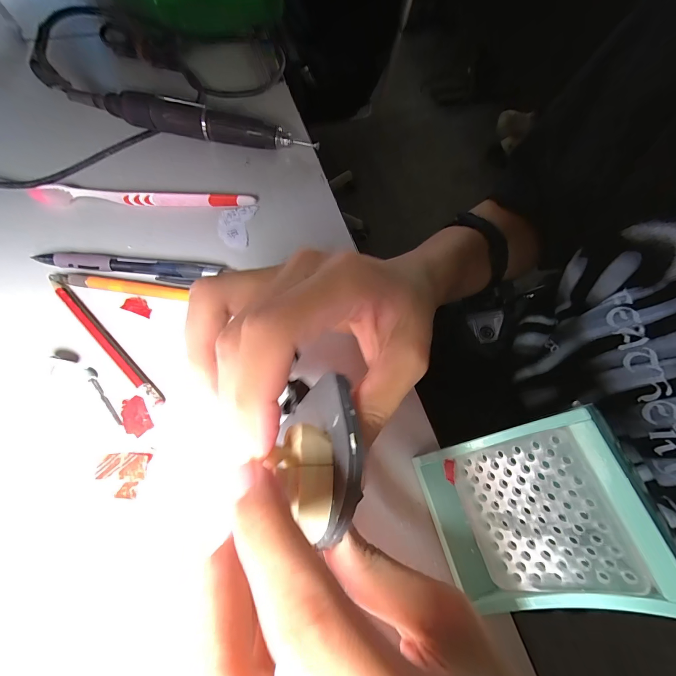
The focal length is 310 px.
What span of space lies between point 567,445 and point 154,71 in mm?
500

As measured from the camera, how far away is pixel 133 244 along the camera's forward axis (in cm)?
24.3

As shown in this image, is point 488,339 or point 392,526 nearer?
point 392,526

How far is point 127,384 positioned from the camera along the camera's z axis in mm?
197

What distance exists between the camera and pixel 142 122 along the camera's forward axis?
0.280 meters

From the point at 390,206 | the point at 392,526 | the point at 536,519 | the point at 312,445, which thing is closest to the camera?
the point at 312,445

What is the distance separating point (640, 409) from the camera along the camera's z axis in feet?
0.795

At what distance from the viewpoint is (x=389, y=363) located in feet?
0.456

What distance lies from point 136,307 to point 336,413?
176mm

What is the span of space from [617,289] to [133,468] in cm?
39.6

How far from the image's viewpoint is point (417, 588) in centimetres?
11.5

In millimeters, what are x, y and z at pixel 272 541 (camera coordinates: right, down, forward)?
(-17, 52, 80)

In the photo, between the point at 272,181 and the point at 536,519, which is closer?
the point at 536,519

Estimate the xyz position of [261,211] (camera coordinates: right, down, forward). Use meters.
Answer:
(-0.065, -0.106, 0.263)

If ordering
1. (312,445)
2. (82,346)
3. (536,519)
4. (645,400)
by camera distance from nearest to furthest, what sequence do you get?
(312,445) → (536,519) → (82,346) → (645,400)

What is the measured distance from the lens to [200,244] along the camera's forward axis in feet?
0.808

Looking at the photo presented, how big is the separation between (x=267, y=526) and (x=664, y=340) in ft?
1.036

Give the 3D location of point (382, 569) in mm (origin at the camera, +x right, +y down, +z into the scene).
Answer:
(17, 88, 119)

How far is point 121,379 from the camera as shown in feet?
0.649

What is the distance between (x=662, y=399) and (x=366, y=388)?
0.831 feet

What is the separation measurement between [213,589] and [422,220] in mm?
1717

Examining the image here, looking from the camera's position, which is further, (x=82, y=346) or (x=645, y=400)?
(x=645, y=400)

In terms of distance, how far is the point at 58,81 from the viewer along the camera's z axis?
273 millimetres
